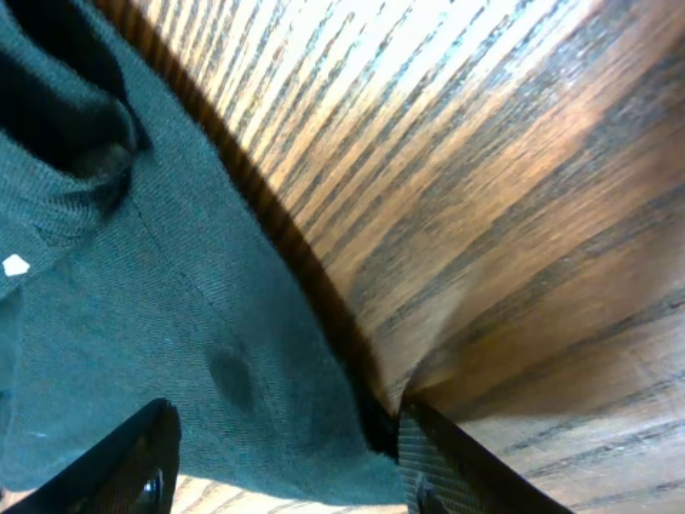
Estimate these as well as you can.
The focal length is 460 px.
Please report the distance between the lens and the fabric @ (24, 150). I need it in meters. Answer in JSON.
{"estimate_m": 0.080}
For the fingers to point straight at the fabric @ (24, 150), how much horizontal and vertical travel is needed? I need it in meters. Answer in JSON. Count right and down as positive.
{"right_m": -0.046, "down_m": -0.054}
